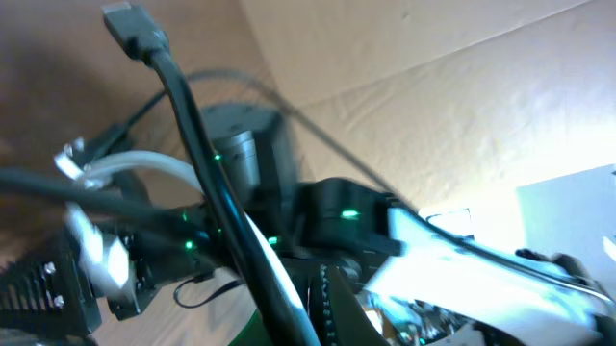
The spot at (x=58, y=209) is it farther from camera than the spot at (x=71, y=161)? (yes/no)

yes

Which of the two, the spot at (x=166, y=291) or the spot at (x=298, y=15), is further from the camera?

the spot at (x=298, y=15)

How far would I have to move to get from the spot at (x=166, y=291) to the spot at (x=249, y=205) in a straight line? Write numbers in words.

twenty-four centimetres

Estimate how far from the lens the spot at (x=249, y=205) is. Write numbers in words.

twenty-one centimetres

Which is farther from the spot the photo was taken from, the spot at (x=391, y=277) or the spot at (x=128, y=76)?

the spot at (x=128, y=76)

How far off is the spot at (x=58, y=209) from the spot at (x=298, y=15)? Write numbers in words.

sixty-eight centimetres

